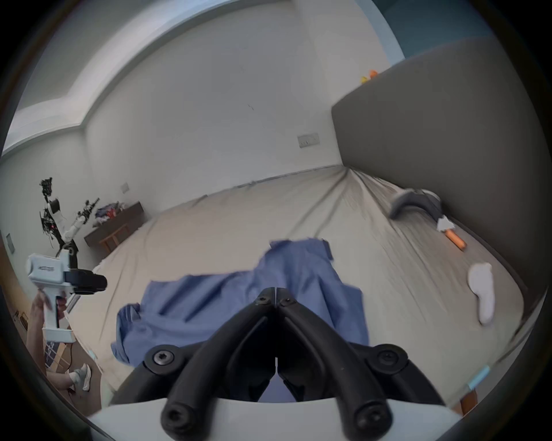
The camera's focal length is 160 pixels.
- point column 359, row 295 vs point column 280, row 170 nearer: Point column 359, row 295.
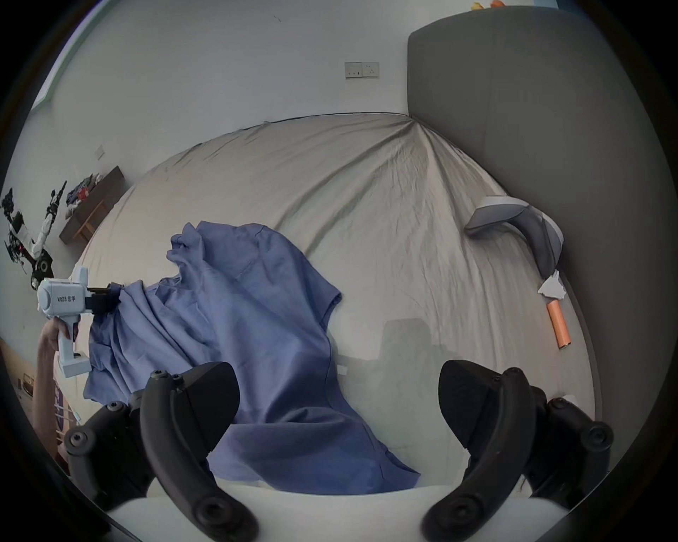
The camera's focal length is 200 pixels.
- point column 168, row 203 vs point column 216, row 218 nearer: Point column 216, row 218.
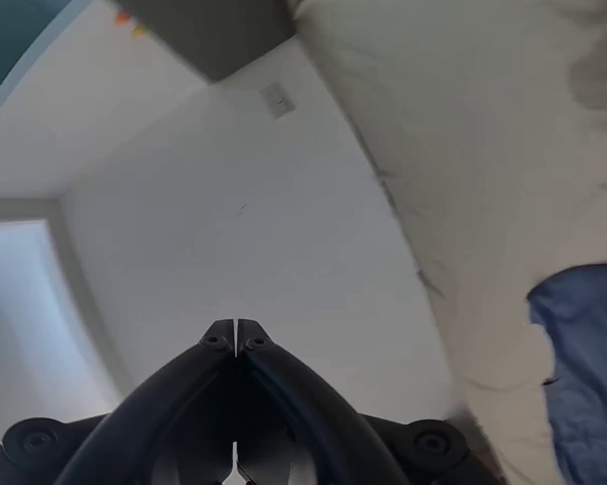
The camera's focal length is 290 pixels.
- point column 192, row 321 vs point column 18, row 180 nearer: Point column 18, row 180.
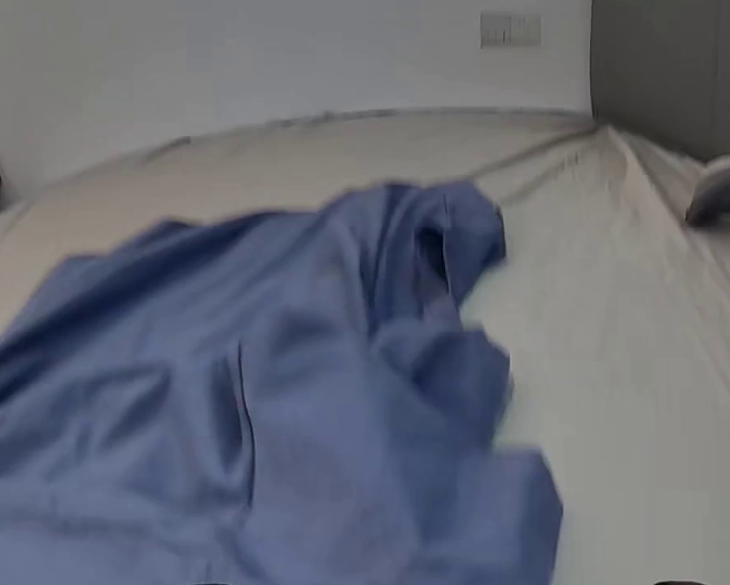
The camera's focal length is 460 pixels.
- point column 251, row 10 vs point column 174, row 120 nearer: Point column 251, row 10.
